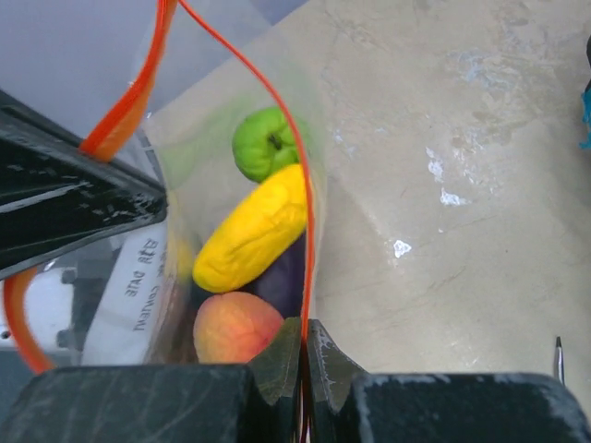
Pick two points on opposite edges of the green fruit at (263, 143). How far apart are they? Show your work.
Actual size ≈ 5.0 cm
Edge pixels: (234, 160), (289, 129)
Size in the image = √((289 - 234)² + (160 - 129)²) = 63 px
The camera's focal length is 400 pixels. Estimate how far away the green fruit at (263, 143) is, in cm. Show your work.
Depth = focal length × actual size / size in the image = 400 × 5.0 / 63 = 31.7 cm
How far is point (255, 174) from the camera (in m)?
0.320
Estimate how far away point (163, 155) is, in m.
0.514
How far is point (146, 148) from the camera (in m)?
0.522
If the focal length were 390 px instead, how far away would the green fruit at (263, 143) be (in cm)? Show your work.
Depth = focal length × actual size / size in the image = 390 × 5.0 / 63 = 31.0 cm
